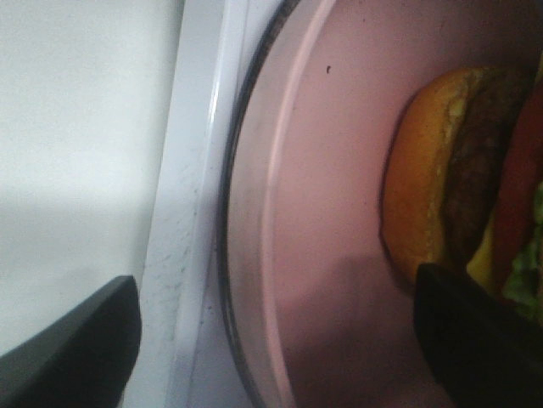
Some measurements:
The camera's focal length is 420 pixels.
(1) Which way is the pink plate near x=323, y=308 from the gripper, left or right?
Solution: right
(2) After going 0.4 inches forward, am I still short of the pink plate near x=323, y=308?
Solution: yes
